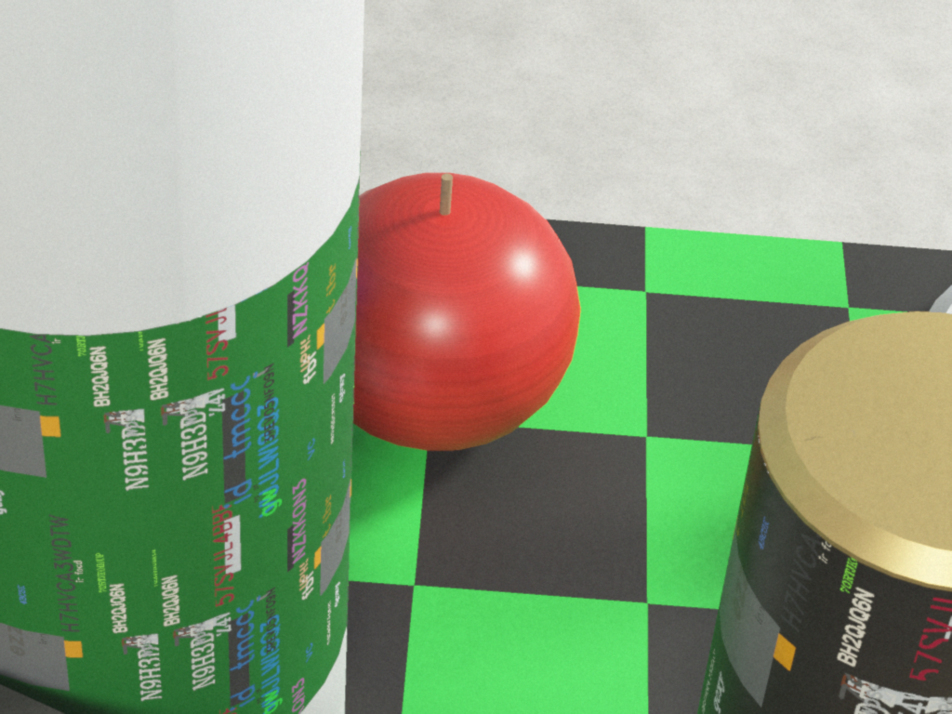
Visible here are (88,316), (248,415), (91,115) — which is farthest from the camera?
(248,415)

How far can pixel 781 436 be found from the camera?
15.01 inches

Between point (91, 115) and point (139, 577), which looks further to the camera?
point (139, 577)

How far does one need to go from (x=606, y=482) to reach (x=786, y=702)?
14.4 centimetres

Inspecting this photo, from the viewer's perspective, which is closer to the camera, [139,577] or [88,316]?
[88,316]

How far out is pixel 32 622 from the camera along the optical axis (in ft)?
1.273

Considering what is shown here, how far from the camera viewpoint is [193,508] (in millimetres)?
373

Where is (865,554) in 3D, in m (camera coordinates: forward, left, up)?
(0.366, -0.063, -0.032)

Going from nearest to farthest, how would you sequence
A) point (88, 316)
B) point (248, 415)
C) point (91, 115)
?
point (91, 115)
point (88, 316)
point (248, 415)

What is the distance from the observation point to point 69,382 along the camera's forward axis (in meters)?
0.347

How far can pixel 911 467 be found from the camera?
376 millimetres

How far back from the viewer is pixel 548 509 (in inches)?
20.88

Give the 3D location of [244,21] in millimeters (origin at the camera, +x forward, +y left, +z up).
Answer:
(313, 32, 46)

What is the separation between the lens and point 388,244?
19.93 inches

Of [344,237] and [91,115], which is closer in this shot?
[91,115]

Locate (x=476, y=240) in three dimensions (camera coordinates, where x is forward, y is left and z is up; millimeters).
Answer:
(507, 0, 26)

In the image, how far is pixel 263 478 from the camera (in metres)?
0.379

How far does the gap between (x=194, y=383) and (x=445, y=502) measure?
0.601ft

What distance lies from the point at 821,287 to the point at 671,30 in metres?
1.334

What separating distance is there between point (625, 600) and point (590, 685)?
26 millimetres

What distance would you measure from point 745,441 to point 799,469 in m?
0.176

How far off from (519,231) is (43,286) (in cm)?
19.5

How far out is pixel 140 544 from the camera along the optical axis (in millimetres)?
374
